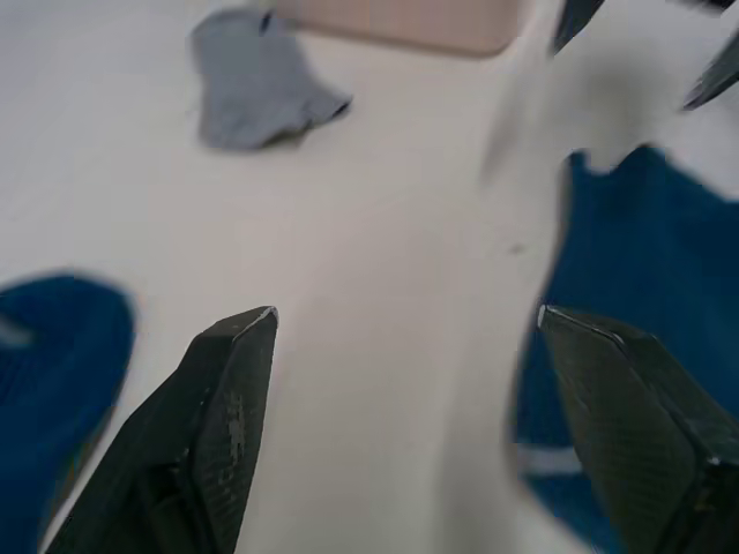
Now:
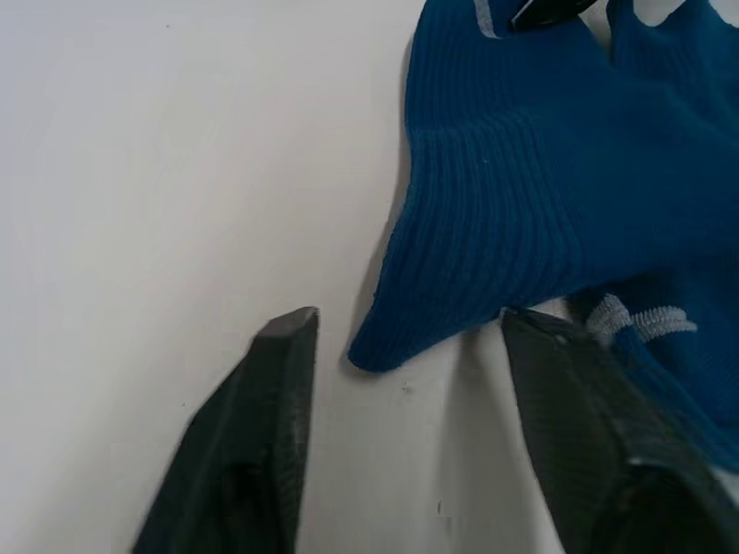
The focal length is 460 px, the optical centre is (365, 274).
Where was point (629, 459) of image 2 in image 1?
on the gripper
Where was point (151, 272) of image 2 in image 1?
hidden
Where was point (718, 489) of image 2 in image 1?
on the gripper
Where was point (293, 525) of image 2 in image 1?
on the gripper
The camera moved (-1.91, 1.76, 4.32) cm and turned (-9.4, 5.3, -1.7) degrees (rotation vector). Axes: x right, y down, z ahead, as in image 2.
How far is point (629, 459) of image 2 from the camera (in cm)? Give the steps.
Match in image 1: it moves with the camera, so can't triangulate
Estimated depth ≈ 5.5 cm
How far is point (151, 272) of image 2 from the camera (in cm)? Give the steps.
Match in image 1: hidden, so can't triangulate
Estimated depth ≈ 12.0 cm
